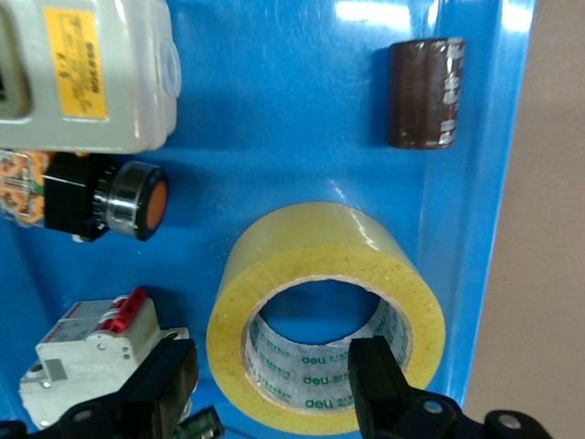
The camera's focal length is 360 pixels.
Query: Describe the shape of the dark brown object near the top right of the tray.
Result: It is a short cylinder.
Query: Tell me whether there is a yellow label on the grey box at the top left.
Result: Yes, there is.
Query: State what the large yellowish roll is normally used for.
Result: It is adhesive tape, normally used for sealing boxes and packages.
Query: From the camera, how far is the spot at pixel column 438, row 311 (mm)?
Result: About 155 mm
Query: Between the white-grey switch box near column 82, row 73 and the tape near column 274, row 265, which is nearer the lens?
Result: The white-grey switch box
